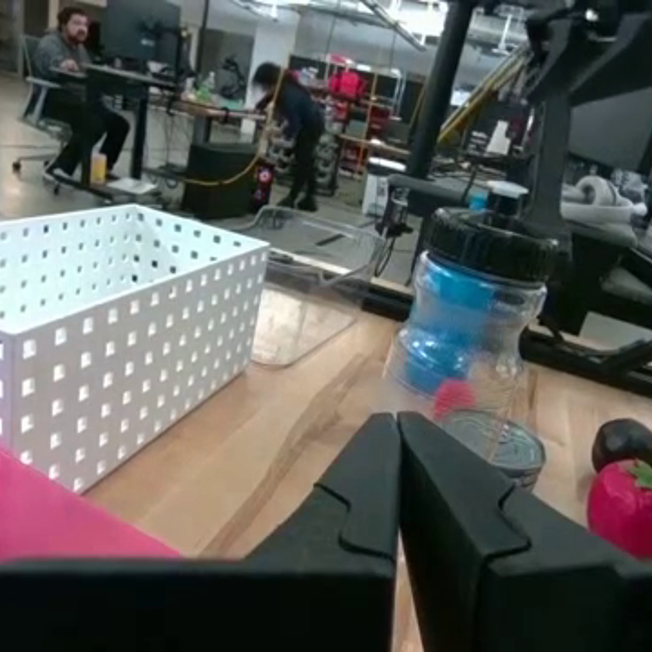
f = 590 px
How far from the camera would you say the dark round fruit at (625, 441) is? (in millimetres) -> 478 millimetres
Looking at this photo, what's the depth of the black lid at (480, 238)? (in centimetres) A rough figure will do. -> 28 centimetres
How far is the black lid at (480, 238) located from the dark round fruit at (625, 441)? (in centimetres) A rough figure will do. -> 29 centimetres
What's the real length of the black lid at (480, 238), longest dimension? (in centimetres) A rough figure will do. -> 6 centimetres
